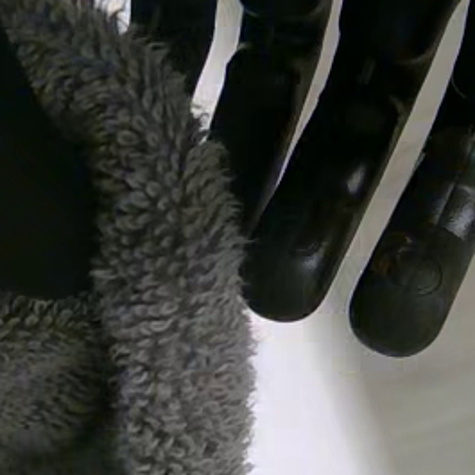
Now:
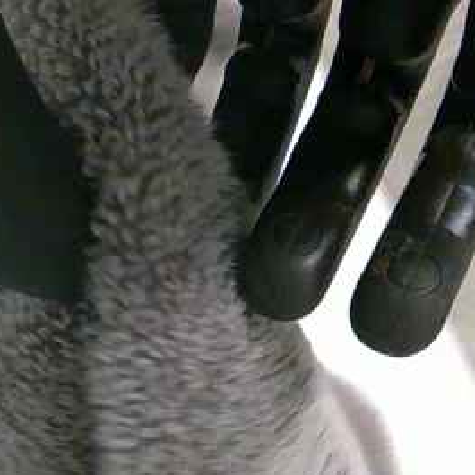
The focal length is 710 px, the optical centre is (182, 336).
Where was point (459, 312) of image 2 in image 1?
[370, 403]
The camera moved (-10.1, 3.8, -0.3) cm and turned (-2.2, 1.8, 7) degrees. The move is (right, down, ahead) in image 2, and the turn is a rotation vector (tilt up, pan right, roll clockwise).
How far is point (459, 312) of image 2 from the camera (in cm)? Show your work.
Match in image 1: (370, 403)
Lens distortion: small
With the camera's turn undone = (370, 403) rotated by (2.2, -1.8, -7) degrees = (351, 353)
Parallax in x = 351 - 459 = -108 px
Pixels from centre = 351 - 182 = 169 px
Depth = (focal length * move right - pixels from centre * move ahead) / parallax = (710 * (-10.1) - 169 * (-0.3)) / (-108) = (-7171 - (-50.7)) / (-108) = -7120.3 / (-108) = 65.9 cm
